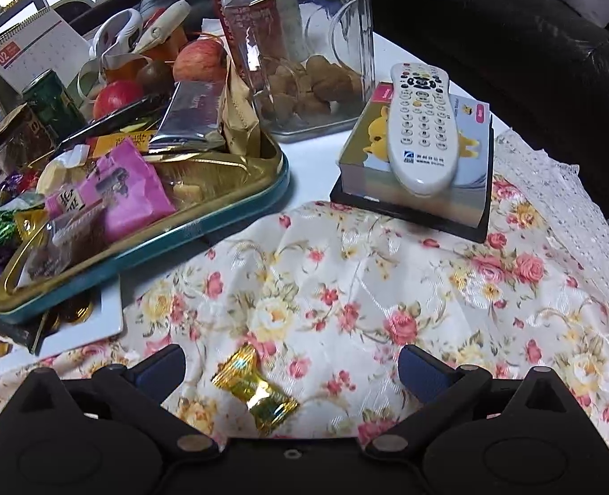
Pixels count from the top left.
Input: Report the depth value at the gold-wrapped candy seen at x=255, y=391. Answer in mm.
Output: 182 mm, roughly.
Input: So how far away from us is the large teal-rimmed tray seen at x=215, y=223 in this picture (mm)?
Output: 237 mm, roughly.
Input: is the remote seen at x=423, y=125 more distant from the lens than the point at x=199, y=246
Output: Nope.
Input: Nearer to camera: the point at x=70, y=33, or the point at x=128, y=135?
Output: Should be the point at x=128, y=135.
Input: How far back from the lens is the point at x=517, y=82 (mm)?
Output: Around 519 mm.
